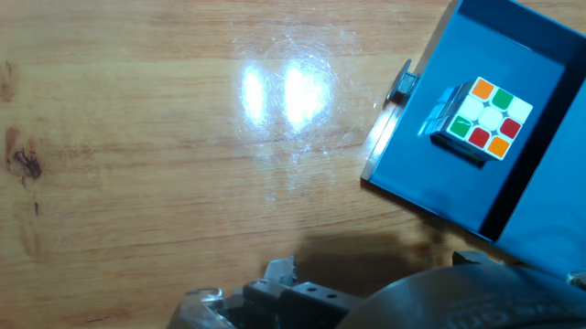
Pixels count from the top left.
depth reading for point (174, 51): 0.42 meters.
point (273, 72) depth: 0.42 meters.
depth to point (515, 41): 0.42 meters.
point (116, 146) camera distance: 0.42 meters.
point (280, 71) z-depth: 0.42 meters.
